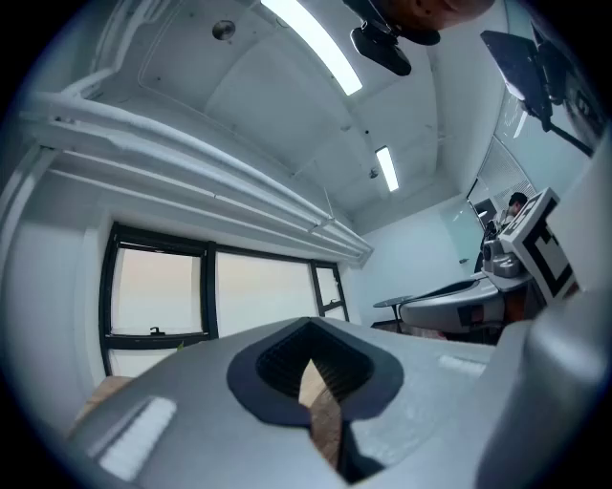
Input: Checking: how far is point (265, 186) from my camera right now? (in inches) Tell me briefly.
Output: 40.5 inches or so.
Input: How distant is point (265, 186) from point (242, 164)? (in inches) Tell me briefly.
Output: About 9.3 inches apart.
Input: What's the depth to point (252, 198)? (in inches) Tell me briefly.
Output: Roughly 44.5 inches.
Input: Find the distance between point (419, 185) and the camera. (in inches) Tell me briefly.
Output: Around 113.5 inches.
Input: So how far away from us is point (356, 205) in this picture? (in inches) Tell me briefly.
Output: Somewhere near 143.2 inches.
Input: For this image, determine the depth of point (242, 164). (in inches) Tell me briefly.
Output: It's roughly 33.4 inches from the lens.
